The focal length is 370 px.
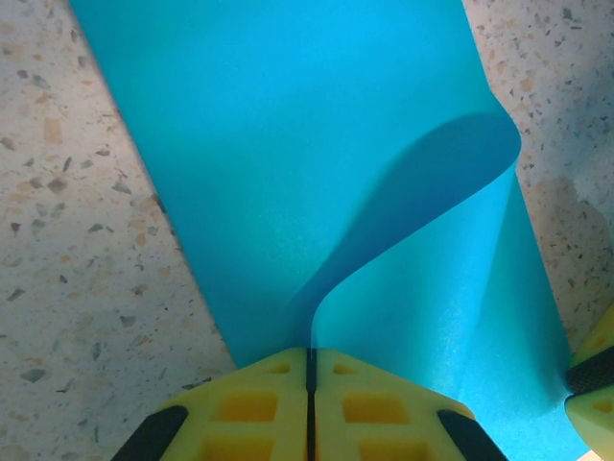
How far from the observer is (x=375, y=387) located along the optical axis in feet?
0.23

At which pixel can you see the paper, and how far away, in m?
[288, 144], 0.091 m

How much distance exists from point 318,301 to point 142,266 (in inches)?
1.67

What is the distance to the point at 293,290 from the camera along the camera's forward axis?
0.305 feet

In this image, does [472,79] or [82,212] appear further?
[472,79]

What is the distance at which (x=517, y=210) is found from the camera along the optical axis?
0.11 meters

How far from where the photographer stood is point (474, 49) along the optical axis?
0.345ft

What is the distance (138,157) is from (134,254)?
2.2 centimetres

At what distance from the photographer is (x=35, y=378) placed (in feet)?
0.26

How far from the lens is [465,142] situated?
0.10 metres

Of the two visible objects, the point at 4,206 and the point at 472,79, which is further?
the point at 472,79

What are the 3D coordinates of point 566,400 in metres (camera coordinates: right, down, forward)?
(0.078, 0.051, 0.111)

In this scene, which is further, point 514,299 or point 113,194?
point 514,299

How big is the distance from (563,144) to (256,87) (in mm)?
97

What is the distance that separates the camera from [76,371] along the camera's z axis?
8.1 cm

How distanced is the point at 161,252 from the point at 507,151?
99 mm

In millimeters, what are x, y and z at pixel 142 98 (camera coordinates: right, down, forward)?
(-36, -29, 82)

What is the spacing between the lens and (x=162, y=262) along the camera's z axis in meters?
0.09
